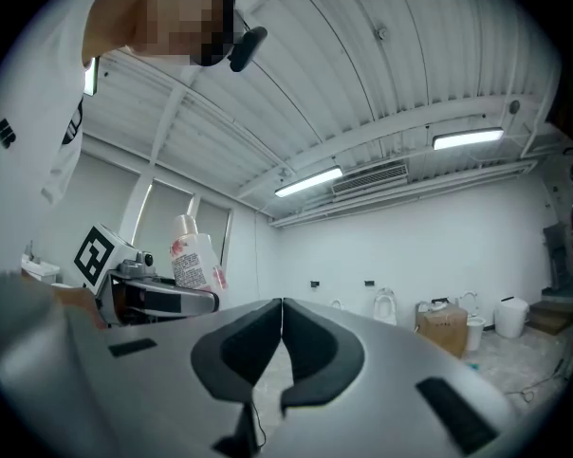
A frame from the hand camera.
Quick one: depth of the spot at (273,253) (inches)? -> 150.8 in
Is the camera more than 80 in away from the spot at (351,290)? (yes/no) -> Yes
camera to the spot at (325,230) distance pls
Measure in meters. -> 3.309 m
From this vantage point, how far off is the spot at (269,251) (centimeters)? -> 374.6 cm
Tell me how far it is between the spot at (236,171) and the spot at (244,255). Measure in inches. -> 71.6 in
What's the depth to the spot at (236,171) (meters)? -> 2.459 m
